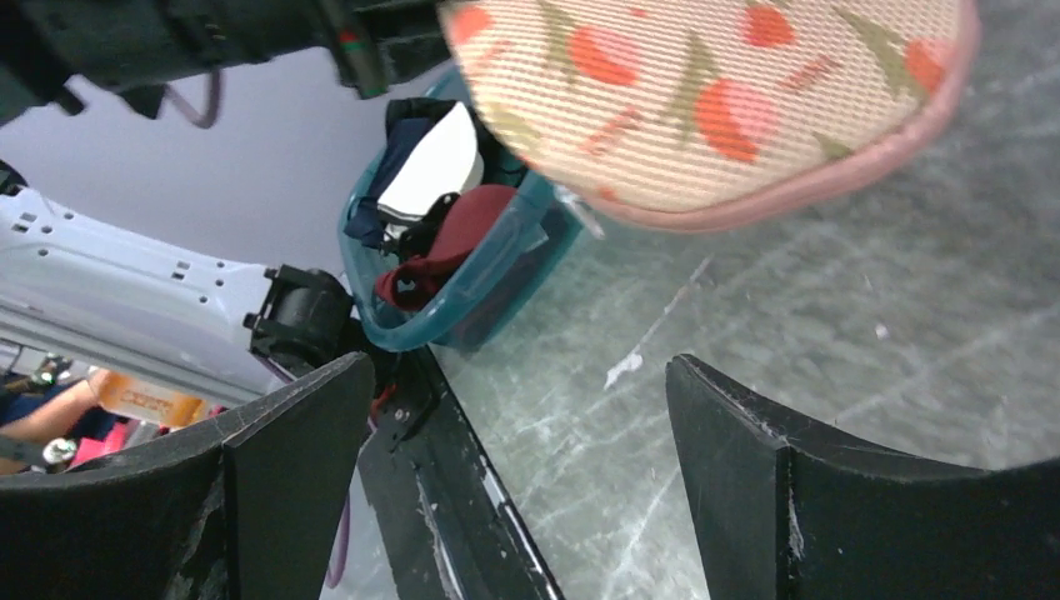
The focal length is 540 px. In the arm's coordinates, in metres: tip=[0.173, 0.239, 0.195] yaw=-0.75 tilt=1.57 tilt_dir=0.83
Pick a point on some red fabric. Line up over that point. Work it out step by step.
Red fabric: at (425, 271)
Spot straight below the gripper: (782, 523)
Offset right in the image ≈ -0.210 m
Offset up in the image ≈ 0.228 m
Image right, in the arm's axes = (cos(yaw), sin(yaw)) = (cos(-0.75), sin(-0.75)) = (0.732, -0.682)
Image up, in the arm's axes = (-sin(yaw), cos(yaw)) = (0.682, 0.732)
Move = offset right · image right + offset up · image up = -0.210 · (0.732, -0.682) + 0.228 · (0.682, 0.732) = (0.002, 0.310) m
New position = tip + move = (0.173, 0.239) + (0.002, 0.310) = (0.175, 0.549) m
Length of the move = √(0.002² + 0.310²) = 0.310 m
Lined up to begin with (within 0.02 m)? 0.310 ≥ 0.02, so no
